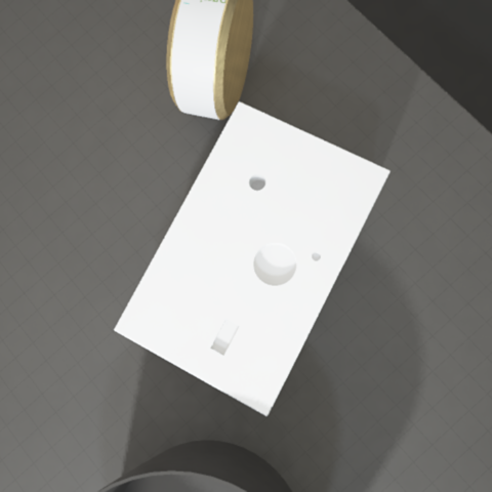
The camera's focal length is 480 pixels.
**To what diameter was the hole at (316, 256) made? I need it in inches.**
roughly 0.2 inches

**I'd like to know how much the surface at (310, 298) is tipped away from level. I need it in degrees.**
roughly 0 degrees

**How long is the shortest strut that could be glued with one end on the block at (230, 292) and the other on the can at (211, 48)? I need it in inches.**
roughly 0.6 inches

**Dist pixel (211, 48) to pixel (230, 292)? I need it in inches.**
roughly 5.4 inches

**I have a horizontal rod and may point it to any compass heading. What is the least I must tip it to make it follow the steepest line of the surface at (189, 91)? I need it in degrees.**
roughly 67 degrees

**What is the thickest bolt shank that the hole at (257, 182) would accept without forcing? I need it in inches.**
roughly 0.4 inches

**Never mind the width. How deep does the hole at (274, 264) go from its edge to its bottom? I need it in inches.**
roughly 0.3 inches

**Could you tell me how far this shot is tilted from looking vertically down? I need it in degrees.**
roughly 10 degrees

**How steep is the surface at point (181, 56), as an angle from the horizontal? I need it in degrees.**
roughly 38 degrees

